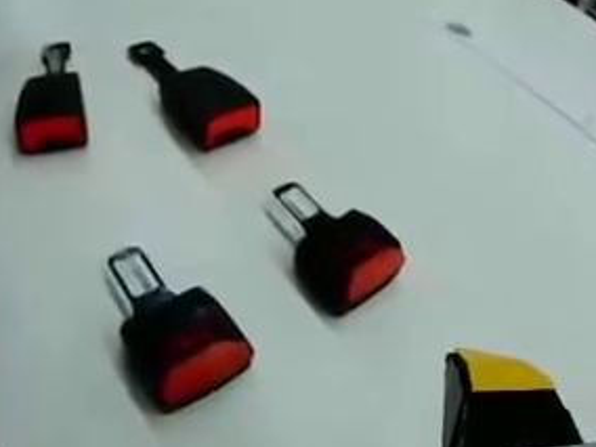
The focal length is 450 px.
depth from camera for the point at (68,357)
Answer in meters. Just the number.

0.20

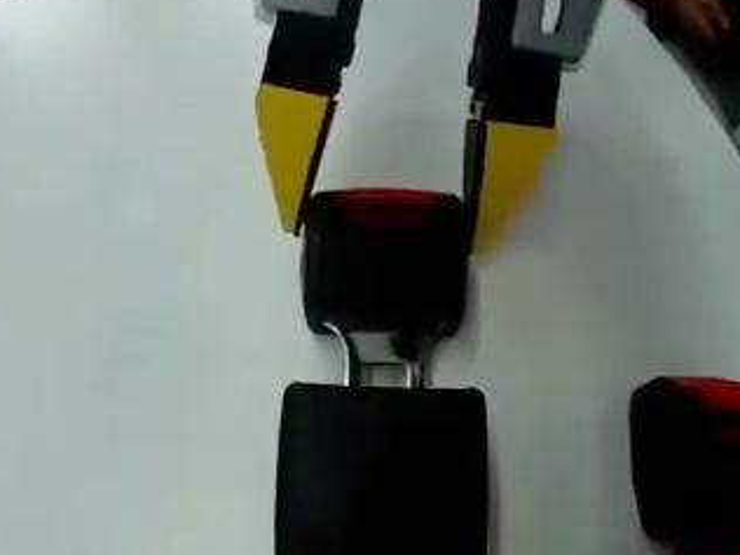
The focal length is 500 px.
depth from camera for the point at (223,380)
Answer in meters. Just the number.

0.15

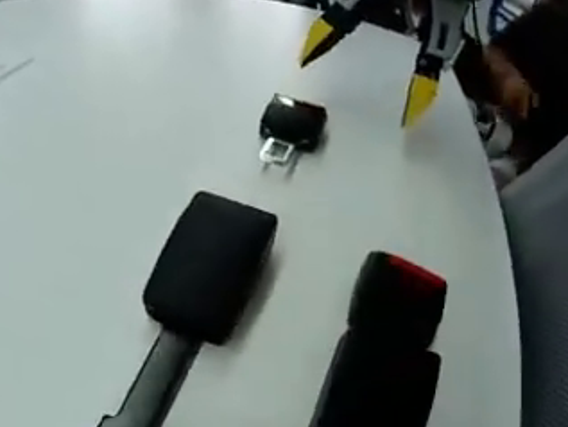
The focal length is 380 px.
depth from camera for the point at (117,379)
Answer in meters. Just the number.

0.15

